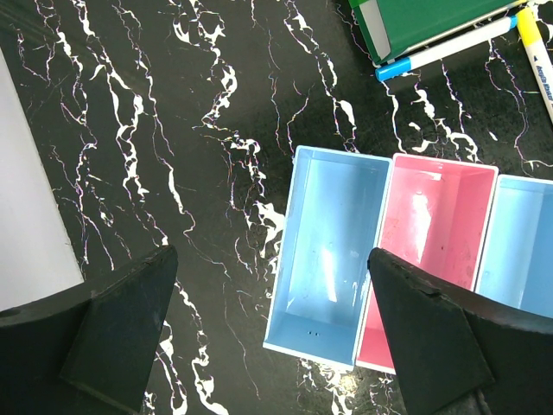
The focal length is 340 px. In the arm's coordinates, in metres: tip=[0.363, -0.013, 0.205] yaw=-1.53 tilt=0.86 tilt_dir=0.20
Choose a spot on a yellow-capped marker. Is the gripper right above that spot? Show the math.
Yellow-capped marker: pixel (527, 26)
Where the gripper would land: (310, 226)
Error right in the image ~ 0.186 m
Error up in the image ~ 0.180 m
Image right, in the arm's axes = (cos(yaw), sin(yaw)) = (cos(-1.53), sin(-1.53)) = (0.041, -0.999)
Image up, in the arm's axes = (-sin(yaw), cos(yaw)) = (0.999, 0.041)
Move = error right * image right + error up * image up = 0.186 * (0.041, -0.999) + 0.180 * (0.999, 0.041) = (0.187, -0.178) m
Target = tip + move = (0.363, -0.013) + (0.187, -0.178) = (0.550, -0.191) m
Length of the move = sqrt(0.187**2 + (-0.178)**2) = 0.258 m
Lined up (within 0.02 m)? 0.258 >= 0.02, so no
